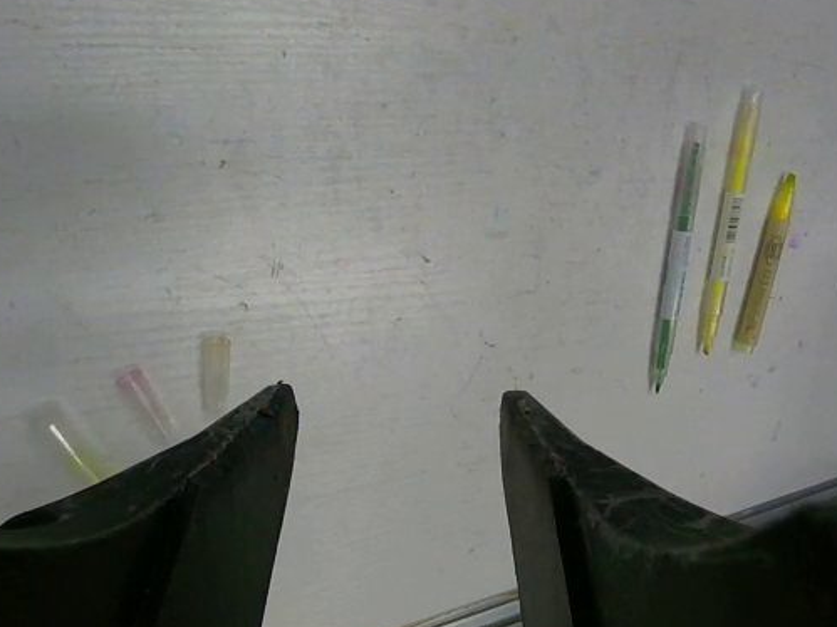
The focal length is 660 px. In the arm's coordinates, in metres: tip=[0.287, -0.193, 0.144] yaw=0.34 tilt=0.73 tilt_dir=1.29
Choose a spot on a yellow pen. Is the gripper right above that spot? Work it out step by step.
Yellow pen: pixel (775, 230)
Going straight down, the gripper lands at: (254, 283)
Gap right in the picture ≈ 0.299 m
Gap up in the picture ≈ 0.002 m
Picture right, in the arm's axes = (cos(yaw), sin(yaw)) = (cos(0.34), sin(0.34)) = (0.943, 0.333)
Picture up, in the arm's axes = (-sin(yaw), cos(yaw)) = (-0.333, 0.943)
Move = gap right × picture right + gap up × picture up = 0.299 × (0.943, 0.333) + 0.002 × (-0.333, 0.943) = (0.281, 0.101) m
New position = tip + move = (0.287, -0.193) + (0.281, 0.101) = (0.568, -0.092) m
Length of the move = √(0.281² + 0.101²) = 0.299 m
Lined up (within 0.02 m)? 0.299 ≥ 0.02, so no
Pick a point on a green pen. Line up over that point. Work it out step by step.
Green pen: pixel (690, 168)
Going straight down, the gripper lands at: (254, 283)
Gap right in the picture ≈ 0.226 m
Gap up in the picture ≈ 0.039 m
Picture right, in the arm's axes = (cos(yaw), sin(yaw)) = (cos(0.34), sin(0.34)) = (0.943, 0.333)
Picture up, in the arm's axes = (-sin(yaw), cos(yaw)) = (-0.333, 0.943)
Move = gap right × picture right + gap up × picture up = 0.226 × (0.943, 0.333) + 0.039 × (-0.333, 0.943) = (0.200, 0.112) m
New position = tip + move = (0.287, -0.193) + (0.200, 0.112) = (0.487, -0.081) m
Length of the move = √(0.200² + 0.112²) = 0.229 m
Lined up already (within 0.02 m)? 0.229 ≥ 0.02, so no
